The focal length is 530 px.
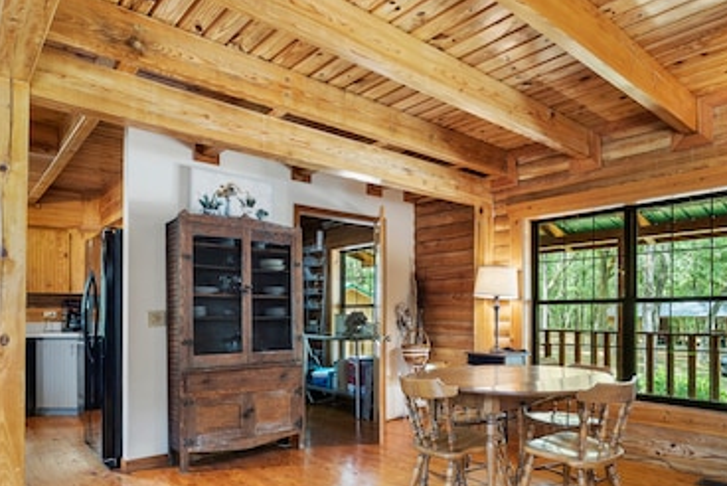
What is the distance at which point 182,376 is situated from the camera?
161 inches

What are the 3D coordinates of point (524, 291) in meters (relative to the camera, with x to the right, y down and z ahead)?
(1.60, 0.49, 5.01)

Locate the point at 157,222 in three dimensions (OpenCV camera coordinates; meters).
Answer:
(-1.60, -0.13, 4.55)

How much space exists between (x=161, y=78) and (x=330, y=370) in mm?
4207

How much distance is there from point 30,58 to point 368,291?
16.5ft

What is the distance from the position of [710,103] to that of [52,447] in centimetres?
608

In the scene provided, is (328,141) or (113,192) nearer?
(328,141)

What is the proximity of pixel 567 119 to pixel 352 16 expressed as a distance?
87.5 inches

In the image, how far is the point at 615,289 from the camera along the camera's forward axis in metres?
4.31

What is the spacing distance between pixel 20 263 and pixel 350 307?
4.93m

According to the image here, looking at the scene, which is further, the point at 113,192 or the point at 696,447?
the point at 113,192

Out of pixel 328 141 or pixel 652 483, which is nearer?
pixel 652 483

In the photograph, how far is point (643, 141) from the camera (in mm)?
4182

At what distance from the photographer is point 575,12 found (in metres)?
2.64

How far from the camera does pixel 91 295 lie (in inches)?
193

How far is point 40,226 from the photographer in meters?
6.98

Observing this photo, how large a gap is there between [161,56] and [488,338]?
3710 millimetres

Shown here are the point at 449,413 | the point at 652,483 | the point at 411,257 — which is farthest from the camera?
the point at 411,257

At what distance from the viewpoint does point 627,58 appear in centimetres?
301

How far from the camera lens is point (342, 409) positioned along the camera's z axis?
644 centimetres

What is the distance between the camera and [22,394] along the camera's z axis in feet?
8.83

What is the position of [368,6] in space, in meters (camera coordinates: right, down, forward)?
(0.06, -1.20, 2.94)

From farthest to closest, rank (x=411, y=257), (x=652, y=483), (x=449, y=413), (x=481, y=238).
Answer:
(x=411, y=257) → (x=481, y=238) → (x=652, y=483) → (x=449, y=413)
